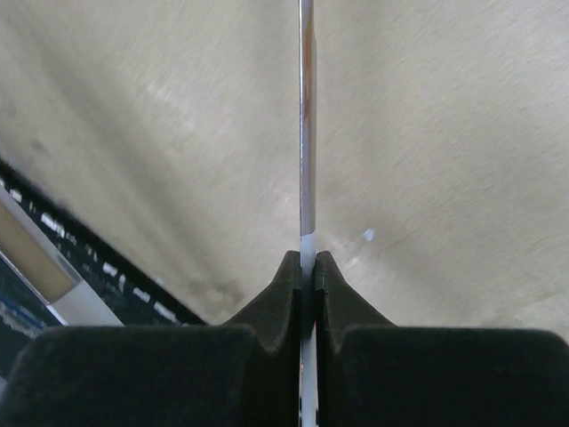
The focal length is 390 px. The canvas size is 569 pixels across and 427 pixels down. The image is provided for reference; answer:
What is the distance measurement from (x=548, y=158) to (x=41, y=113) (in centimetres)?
22.5

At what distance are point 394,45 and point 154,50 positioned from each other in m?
0.10

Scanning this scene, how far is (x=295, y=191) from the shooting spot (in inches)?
6.87

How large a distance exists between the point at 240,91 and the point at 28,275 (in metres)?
0.10

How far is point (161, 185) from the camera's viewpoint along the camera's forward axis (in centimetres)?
18.6

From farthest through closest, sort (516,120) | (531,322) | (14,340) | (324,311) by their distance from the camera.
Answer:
1. (14,340)
2. (531,322)
3. (516,120)
4. (324,311)

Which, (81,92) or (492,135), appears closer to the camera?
(492,135)

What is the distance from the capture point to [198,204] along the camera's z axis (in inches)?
7.30

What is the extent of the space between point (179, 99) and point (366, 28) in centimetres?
8.4

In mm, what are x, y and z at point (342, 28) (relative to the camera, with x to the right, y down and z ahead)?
(23, -72, 149)

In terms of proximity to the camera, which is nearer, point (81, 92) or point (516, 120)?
point (516, 120)

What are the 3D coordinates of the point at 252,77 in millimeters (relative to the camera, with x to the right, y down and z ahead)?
(-13, -56, 162)

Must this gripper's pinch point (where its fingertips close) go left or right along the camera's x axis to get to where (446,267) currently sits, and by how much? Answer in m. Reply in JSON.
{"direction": "right", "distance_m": 0.065}

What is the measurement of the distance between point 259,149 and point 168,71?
50 mm

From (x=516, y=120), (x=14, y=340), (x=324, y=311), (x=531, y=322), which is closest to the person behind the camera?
(x=324, y=311)

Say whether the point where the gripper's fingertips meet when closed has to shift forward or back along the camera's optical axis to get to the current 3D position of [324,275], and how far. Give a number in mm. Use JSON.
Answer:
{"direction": "back", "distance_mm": 36}

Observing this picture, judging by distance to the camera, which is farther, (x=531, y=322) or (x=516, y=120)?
(x=531, y=322)

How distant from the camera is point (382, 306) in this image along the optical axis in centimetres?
18.6

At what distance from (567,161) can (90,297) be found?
7.63 inches

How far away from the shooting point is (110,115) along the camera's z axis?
0.586 feet

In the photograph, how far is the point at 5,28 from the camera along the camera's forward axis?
17.5 centimetres

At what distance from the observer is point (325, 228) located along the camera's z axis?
0.583 feet

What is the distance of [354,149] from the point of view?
0.536 ft

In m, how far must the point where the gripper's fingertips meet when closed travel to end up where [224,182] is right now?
0.06

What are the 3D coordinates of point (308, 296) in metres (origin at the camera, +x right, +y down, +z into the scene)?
(0.007, 0.022, 0.100)

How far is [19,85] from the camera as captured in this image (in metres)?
0.18

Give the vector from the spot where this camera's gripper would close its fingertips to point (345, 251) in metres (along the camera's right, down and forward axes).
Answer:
(0.019, 0.000, 0.031)
